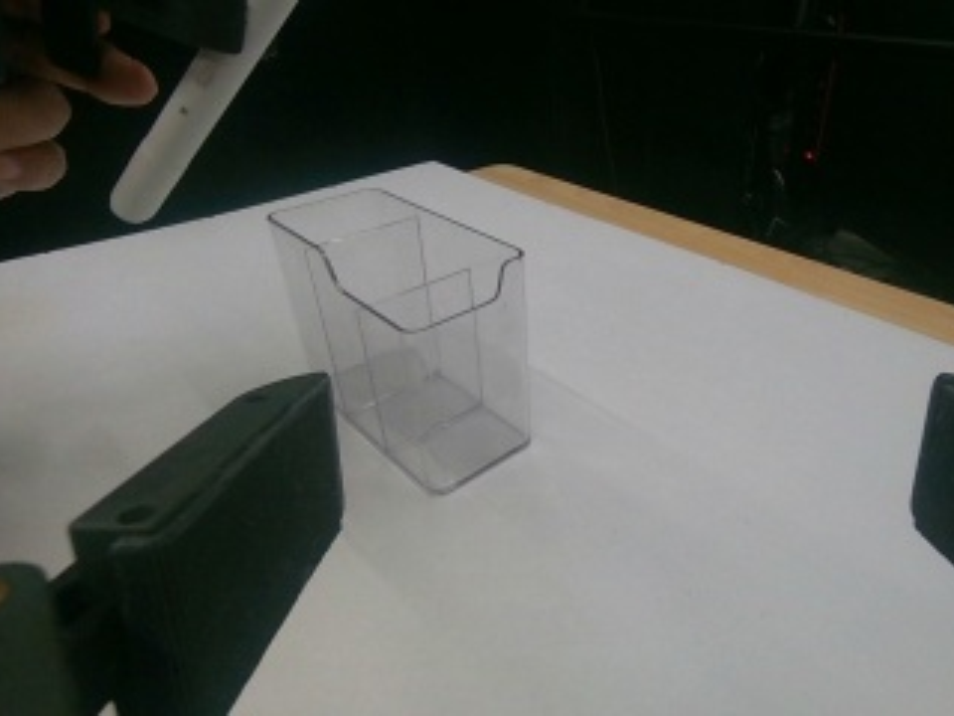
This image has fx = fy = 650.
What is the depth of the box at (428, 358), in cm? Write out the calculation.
Physical size ≈ 15.7 cm
Edges: (383, 192), (463, 483)
Size in the image = √((463 - 383)² + (483 - 192)²) = 302 px
Depth = focal length · physical size / size in the image = 650 · 15.7 / 302 = 33.8 cm
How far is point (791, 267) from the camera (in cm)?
54.2
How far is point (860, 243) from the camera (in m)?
2.05
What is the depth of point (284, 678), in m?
0.22
